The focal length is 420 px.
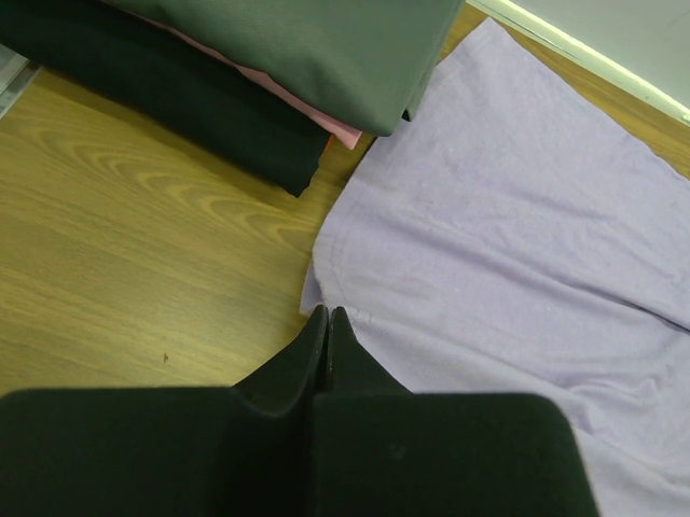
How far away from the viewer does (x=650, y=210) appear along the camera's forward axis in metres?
0.407

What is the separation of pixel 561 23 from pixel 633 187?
0.197 metres

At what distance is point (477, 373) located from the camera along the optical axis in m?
0.303

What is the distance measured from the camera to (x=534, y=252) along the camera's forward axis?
353 mm

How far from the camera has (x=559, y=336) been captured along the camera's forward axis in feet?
1.099

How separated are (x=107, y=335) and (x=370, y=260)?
0.582 feet

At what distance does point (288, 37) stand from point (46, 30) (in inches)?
5.88

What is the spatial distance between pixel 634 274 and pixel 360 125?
29.4 cm

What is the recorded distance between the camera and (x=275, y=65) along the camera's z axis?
235 millimetres

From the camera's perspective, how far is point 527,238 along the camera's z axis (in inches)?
14.01

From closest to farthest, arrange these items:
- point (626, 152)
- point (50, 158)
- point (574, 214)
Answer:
point (50, 158) → point (574, 214) → point (626, 152)

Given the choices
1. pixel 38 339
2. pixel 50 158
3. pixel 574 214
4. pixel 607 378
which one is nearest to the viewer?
pixel 38 339

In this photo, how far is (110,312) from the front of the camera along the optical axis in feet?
0.840

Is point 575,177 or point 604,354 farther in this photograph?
point 575,177

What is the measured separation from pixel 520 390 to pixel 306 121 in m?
0.243

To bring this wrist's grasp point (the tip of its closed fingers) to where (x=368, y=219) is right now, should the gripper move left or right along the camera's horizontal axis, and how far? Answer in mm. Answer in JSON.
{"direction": "right", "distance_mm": 22}

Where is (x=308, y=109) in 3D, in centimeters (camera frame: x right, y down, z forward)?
(-2.5, -9.8, 26.7)

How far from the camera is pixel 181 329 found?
0.866ft

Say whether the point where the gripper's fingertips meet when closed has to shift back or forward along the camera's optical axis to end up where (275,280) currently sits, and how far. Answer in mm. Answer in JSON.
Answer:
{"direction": "forward", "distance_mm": 140}

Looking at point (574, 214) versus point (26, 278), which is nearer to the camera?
point (26, 278)

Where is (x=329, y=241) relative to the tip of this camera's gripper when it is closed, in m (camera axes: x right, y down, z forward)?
(-0.007, -0.035, 0.157)

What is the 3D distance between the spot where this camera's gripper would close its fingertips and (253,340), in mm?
139

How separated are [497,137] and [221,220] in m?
0.254

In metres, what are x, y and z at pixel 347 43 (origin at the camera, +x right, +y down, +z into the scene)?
(0.000, -0.127, 0.242)

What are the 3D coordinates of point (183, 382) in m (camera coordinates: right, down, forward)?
(-0.100, 0.073, 0.256)

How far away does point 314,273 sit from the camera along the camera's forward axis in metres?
0.294

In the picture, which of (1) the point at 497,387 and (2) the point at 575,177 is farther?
(2) the point at 575,177
